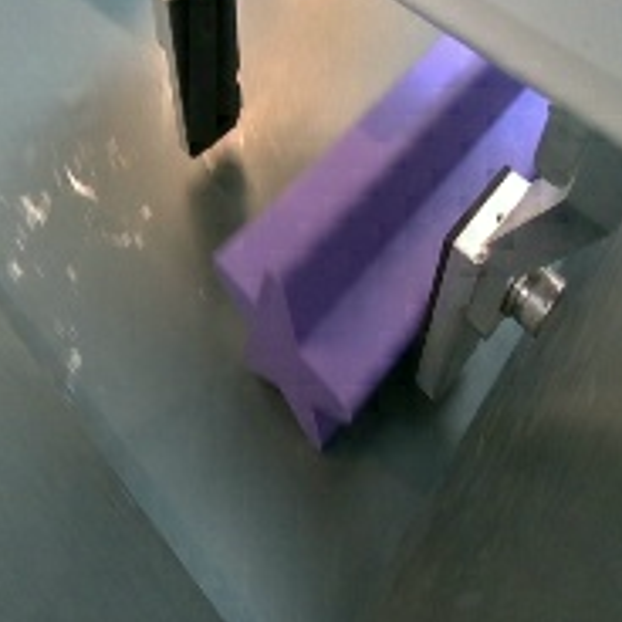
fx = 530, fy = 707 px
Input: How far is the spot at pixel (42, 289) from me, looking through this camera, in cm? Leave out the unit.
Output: 15.2
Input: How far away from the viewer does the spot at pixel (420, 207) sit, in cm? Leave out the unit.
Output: 13.4
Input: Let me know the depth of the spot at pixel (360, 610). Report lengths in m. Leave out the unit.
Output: 0.115
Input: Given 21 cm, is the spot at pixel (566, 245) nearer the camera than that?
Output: Yes.
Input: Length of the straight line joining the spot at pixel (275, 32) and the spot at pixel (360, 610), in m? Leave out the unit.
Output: 0.162
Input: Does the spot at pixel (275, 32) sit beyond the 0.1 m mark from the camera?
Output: Yes.
